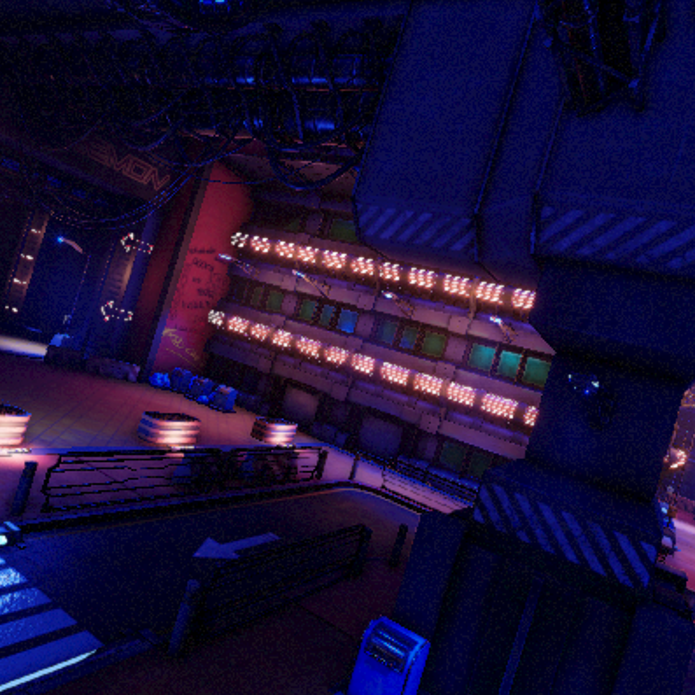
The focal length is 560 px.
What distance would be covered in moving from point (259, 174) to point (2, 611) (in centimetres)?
2610

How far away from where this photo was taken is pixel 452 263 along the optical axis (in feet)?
40.4

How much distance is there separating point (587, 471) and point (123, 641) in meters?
7.48

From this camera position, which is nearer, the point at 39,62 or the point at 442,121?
the point at 442,121

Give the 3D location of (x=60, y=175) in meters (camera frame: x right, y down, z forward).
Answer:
(-14.72, -8.83, 28.86)

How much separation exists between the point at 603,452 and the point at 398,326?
18.7 m

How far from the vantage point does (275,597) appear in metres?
10.8

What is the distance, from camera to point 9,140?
24.3 meters

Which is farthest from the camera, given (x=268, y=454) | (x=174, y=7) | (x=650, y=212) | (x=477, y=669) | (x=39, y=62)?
(x=39, y=62)

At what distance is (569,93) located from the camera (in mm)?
8160

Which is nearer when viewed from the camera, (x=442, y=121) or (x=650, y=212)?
(x=650, y=212)

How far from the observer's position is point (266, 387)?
3099 cm

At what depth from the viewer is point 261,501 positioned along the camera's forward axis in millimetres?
16858

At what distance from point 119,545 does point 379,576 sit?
5814 millimetres

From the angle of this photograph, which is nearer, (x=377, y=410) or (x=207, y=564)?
(x=207, y=564)

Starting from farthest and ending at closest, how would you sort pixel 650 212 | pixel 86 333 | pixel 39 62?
pixel 86 333 > pixel 39 62 > pixel 650 212

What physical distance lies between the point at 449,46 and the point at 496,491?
889cm

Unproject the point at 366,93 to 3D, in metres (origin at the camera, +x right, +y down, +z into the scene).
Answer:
(0.53, -6.81, 14.88)

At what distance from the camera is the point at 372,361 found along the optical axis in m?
26.9

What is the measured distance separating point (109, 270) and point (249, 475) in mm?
18863

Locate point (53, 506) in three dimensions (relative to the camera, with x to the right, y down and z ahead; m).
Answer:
(-6.18, 3.35, 11.96)

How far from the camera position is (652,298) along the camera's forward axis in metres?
8.49

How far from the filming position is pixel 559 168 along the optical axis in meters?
8.57
